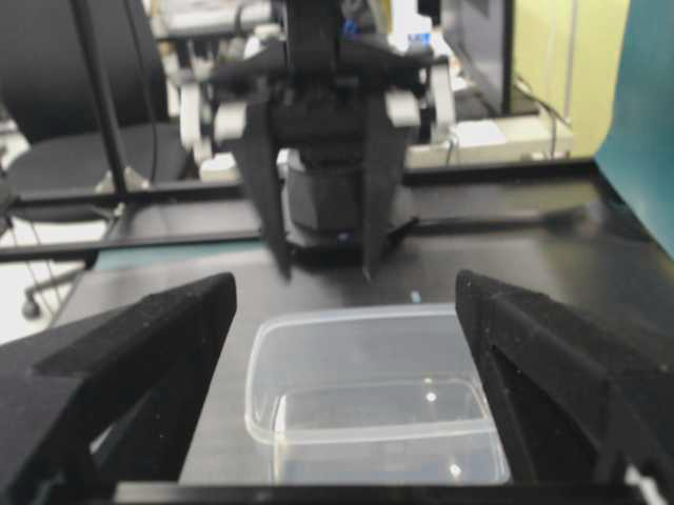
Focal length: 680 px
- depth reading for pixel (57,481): 8.1 centimeters.
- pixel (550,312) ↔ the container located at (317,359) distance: 44.1 centimeters.
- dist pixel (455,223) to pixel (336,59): 44.5 centimeters.
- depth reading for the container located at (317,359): 54.5 centimeters.
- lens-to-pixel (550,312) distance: 11.2 centimeters.
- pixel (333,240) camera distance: 72.1 centimeters.
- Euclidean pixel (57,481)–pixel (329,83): 30.2 centimeters.
